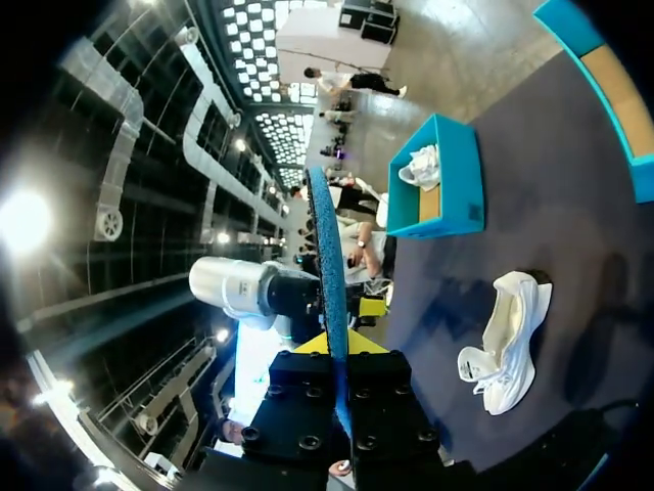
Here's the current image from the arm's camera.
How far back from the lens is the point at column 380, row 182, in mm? 3929 mm.
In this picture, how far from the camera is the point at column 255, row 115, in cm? 632.3 cm.
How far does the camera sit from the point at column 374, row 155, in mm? 4318 mm.
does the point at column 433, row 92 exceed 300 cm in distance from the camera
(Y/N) N.
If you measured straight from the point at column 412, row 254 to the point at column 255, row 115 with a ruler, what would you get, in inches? 322.4 in.
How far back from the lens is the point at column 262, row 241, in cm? 781.6 cm.
